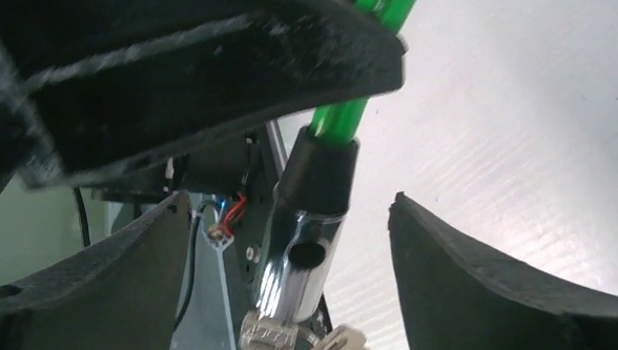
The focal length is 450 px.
- What's the depth of the spot at (x=211, y=191) in this frame? Give it in millimetres.
- The spot at (x=211, y=191) sits 371 mm from the camera.
- Can you measure the spot at (x=606, y=313) to the spot at (x=228, y=98)? Give it in millimetres.
- The distance separating the spot at (x=606, y=313) and the spot at (x=228, y=98) is roughly 77 mm.
- Which one's further back, the spot at (x=452, y=265) or the spot at (x=467, y=176)?
- Looking at the spot at (x=452, y=265) and the spot at (x=467, y=176), the one further back is the spot at (x=467, y=176).
- Camera-to-spot at (x=228, y=98) range? Give it in millimetres.
- The depth of the spot at (x=228, y=98) is 100 mm.
- 41 mm: is the spot at (x=606, y=313) farther than that from the camera?
- Yes
- What's the range from the camera to the spot at (x=244, y=2)? Give it in millimetres.
- In this image, the depth of the spot at (x=244, y=2) is roughly 89 mm.
- Depth reading at the spot at (x=299, y=17)? Give it in millimetres.
- The estimated depth of the spot at (x=299, y=17) from the camera is 93 mm.
